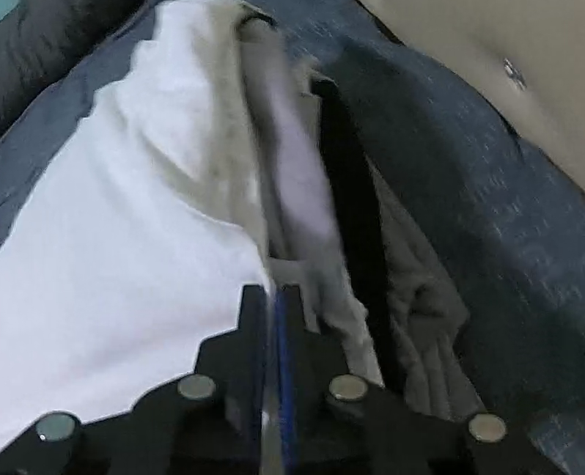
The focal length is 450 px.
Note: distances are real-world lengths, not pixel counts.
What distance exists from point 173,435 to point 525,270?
220mm

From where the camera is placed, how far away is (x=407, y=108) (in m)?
0.317

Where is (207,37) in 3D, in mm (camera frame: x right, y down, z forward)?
(-45, -106, 220)

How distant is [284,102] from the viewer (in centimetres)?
20.5

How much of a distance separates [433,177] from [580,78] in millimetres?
133

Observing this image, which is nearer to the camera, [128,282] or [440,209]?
[128,282]

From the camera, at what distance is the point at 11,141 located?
0.818m

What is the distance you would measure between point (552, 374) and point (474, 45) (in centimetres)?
19.6

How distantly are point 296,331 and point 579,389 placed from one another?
180mm

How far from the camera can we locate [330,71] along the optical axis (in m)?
0.377

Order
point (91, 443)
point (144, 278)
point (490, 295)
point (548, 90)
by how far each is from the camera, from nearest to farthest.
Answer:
point (91, 443)
point (144, 278)
point (548, 90)
point (490, 295)

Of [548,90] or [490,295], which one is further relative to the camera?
[490,295]

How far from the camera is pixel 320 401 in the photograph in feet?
0.260

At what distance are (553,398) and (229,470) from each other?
0.193 m

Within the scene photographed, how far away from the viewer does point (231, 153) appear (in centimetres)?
17.8

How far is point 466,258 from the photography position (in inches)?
9.81

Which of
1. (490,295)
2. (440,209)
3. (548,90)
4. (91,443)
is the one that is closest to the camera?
(91,443)

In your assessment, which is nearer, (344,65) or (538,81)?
(538,81)

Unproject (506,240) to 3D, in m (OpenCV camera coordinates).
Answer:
(0.124, 0.004, 0.242)

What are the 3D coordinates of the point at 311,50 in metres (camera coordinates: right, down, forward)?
(0.019, -0.176, 0.403)

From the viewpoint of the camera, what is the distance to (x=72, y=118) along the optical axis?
70.9cm

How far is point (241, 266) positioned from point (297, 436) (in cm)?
7.3

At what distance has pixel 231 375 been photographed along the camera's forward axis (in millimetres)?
86
